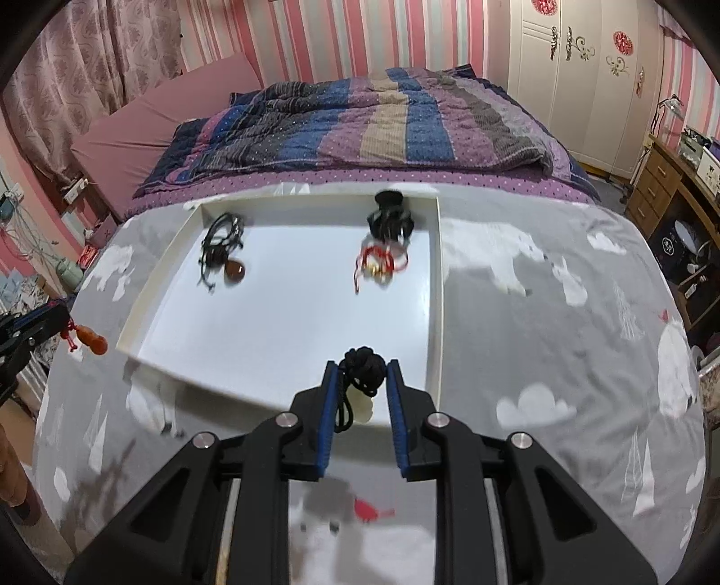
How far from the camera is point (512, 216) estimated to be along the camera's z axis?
31.0 centimetres

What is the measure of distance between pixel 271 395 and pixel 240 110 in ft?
5.60

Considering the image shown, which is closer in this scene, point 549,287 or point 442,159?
point 549,287

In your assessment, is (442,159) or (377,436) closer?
(377,436)

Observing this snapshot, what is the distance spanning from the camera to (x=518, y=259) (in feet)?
0.89

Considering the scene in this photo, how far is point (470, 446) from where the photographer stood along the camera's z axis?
66 mm

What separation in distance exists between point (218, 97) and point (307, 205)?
87.68 inches

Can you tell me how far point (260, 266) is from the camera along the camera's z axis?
301mm

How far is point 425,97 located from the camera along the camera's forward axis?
121.4 centimetres

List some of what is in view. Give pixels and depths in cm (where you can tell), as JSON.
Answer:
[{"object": "black hair clip", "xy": [390, 218], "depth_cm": 28.1}, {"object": "red string bracelet", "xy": [380, 263]}, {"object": "pale pendant", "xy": [363, 376], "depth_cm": 11.6}]

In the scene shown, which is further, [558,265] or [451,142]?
[451,142]

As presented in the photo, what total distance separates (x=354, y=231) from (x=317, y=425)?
0.26 metres

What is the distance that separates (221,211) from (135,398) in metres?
0.27

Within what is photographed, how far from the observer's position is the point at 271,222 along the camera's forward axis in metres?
0.34

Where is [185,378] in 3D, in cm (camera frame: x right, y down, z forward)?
(-14.8, 7.0, 19.3)

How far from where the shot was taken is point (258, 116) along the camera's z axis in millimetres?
1286

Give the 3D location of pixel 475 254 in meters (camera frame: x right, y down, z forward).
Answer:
(0.124, -0.045, 0.279)

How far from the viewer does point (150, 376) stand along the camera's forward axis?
0.23m
